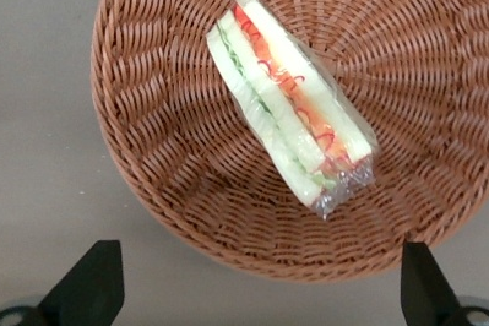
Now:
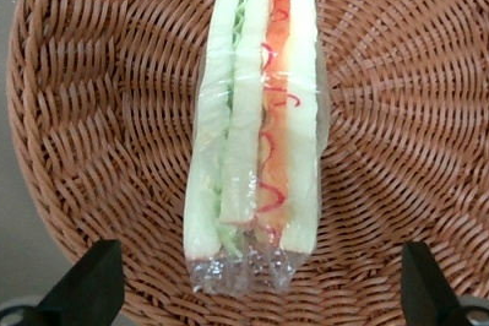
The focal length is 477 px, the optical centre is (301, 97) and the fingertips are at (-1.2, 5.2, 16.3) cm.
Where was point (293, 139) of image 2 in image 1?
[314, 98]
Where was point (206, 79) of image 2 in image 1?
[243, 106]
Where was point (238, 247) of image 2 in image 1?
[329, 178]
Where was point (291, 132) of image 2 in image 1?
[311, 96]
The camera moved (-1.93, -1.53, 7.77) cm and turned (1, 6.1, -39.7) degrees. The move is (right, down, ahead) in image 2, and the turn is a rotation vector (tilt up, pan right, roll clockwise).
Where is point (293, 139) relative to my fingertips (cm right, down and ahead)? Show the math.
Match in image 1: (314, 98)
Lens distortion: small
Corrected for the turn = (314, 98) rotated by (-1, -6.1, 39.7) degrees = (261, 97)
Parallax in y = 97 - 139 = -42 px
Pixels from centre = 97 - 97 = 0 px
Depth = (focal length · move down - pixels from centre · move ahead) / parallax = (477 · (-1.53) - 0 · 7.77) / (-42) = (-729.81 - 0) / (-42) = -729.81 / (-42) = 17.4 cm
Right of the camera = (x - centre x) · depth / focal length = (293 - 301) · 17.4 / 477 = -0.3 cm
Down from the camera = (y - centre y) · depth / focal length = (139 - 97) · 17.4 / 477 = 1.5 cm
Offset = (right, down, depth) - fingertips = (-0.3, 1.5, 17.4) - (-1.2, 5.2, 16.3) = (0.9, -3.7, 1.1) cm
Between the fingers? no
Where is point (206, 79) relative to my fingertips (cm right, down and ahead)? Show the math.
Match in image 1: (243, 106)
Lens distortion: small
Corrected for the turn = (243, 106) rotated by (-1, -6.1, 39.7) degrees = (200, 57)
Parallax in y = 57 - 79 = -22 px
Pixels from centre = 57 - 97 = -40 px
Depth = (focal length · move down - pixels from centre · move ahead) / parallax = (477 · (-1.53) - (-40) · 7.77) / (-22) = (-729.81 - (-310.8)) / (-22) = -419.01 / (-22) = 19.0 cm
Right of the camera = (x - centre x) · depth / focal length = (206 - 301) · 19.0 / 477 = -3.8 cm
Down from the camera = (y - centre y) · depth / focal length = (79 - 97) · 19.0 / 477 = -0.7 cm
Offset = (right, down, depth) - fingertips = (-3.8, -0.7, 19.0) - (-1.2, 5.2, 16.3) = (-2.6, -5.9, 2.7) cm
Between the fingers? no
